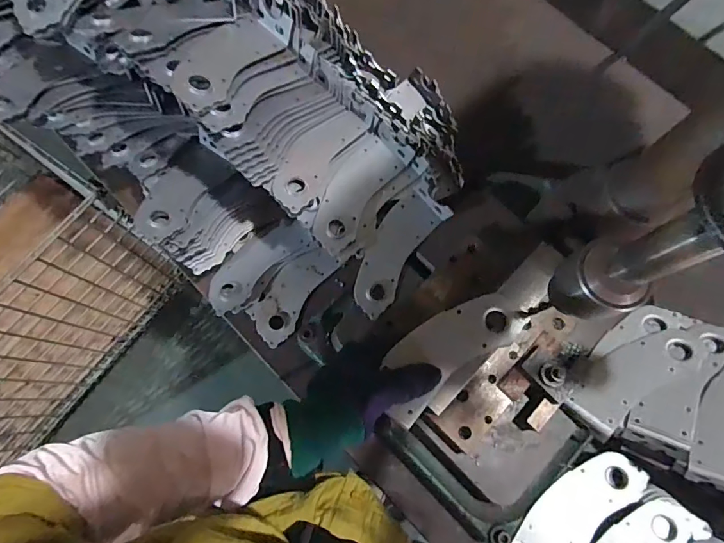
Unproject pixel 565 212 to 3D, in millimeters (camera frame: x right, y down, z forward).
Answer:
(276, -81, 592)

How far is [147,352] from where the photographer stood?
1279 millimetres

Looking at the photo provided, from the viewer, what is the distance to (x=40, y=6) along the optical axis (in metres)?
0.50

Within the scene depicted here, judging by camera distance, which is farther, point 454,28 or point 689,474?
point 454,28

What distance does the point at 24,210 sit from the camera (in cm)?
121.7

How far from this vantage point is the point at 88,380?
1163 mm

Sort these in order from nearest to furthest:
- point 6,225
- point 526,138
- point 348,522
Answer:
point 348,522
point 526,138
point 6,225

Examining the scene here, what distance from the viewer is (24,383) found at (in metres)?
1.01

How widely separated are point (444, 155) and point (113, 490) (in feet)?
1.75

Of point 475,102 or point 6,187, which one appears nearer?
point 475,102

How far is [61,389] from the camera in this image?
1103mm

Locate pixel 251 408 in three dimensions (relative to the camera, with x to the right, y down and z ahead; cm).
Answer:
(-9.6, 11.9, 37.8)

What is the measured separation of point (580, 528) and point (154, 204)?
0.65 m

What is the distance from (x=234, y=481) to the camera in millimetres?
353

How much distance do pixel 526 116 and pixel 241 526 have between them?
2.317 ft

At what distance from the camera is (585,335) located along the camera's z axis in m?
0.56

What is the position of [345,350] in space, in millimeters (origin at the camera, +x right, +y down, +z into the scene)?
(-16, 78, 432)

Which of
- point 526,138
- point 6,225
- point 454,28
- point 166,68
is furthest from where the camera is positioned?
point 6,225

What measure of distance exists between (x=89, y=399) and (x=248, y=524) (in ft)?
3.81

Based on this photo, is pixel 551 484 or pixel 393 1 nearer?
pixel 551 484

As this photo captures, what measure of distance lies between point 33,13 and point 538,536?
0.86m

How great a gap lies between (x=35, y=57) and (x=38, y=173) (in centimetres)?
86.8

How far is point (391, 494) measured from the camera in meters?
0.57
